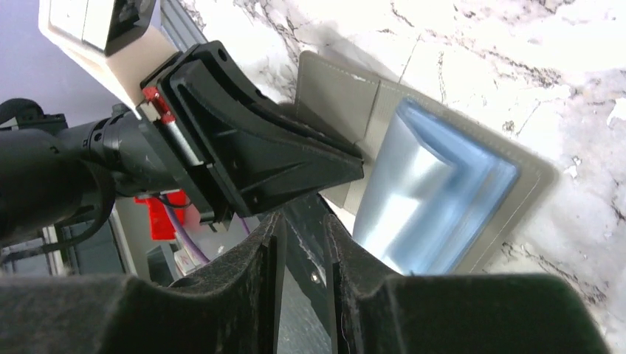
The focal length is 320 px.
How far apart are the surface at (66, 77) and the pocket at (435, 192) in real space, point to point in cm? Answer in JSON.

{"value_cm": 58.2}

What's the spatial distance between the surface at (529, 211) and the surface at (48, 90) in cm? Answer in JSON.

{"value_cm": 63.8}

Give me the range from the camera to the pocket at (435, 192). (Unit: cm) Answer in JSON.

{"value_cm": 16.5}

Please estimate how far the surface at (262, 290) lies from the surface at (182, 83). (Unit: cm) Answer in JSON.

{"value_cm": 11.4}

What's the range from the camera to the surface at (66, 77) in cm? Answer in JSON.

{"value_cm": 49.4}

Depth estimate for the surface at (48, 90), please. (Unit: cm) Answer in JSON.

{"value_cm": 49.3}

Between the surface at (539, 127) and the surface at (494, 37), what's the distance in cm? Answer in JSON.

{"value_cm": 4.5}

How far away does the surface at (494, 37) sit from the point where this was shot in cm? Answer in JSON.

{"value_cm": 14.1}

